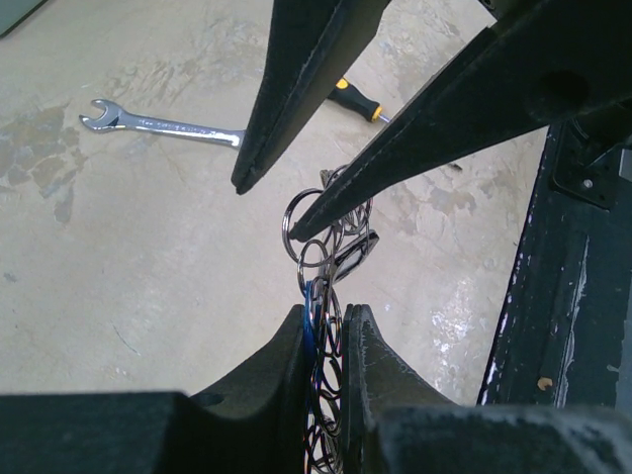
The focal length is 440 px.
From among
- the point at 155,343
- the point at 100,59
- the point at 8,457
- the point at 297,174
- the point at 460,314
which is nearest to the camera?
the point at 8,457

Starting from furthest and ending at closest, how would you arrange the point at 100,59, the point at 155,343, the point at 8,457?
1. the point at 100,59
2. the point at 155,343
3. the point at 8,457

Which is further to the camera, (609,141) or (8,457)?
(609,141)

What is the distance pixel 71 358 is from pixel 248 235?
0.156m

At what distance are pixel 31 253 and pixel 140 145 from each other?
12.3 centimetres

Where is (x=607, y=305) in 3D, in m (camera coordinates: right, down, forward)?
(0.271, 0.064, 0.377)

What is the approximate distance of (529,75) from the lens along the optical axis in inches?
2.30

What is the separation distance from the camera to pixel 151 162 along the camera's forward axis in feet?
1.302

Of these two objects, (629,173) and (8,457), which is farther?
(629,173)

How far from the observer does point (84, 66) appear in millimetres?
431

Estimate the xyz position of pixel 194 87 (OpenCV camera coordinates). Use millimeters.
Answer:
(-116, -145, 433)

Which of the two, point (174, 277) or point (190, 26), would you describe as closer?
point (174, 277)

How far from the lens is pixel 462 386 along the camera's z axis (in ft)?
1.129

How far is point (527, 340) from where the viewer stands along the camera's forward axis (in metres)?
0.361

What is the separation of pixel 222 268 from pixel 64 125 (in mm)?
194

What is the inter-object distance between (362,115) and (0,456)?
0.430m

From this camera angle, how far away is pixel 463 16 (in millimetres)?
519

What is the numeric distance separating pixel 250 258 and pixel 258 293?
0.031 meters

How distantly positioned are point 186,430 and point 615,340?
44.0 centimetres

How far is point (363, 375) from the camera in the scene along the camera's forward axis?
84mm

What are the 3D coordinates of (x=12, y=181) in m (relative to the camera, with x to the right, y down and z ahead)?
(-0.246, -0.045, 0.378)

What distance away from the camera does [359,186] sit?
9.2 centimetres

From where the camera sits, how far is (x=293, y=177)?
1.330 ft
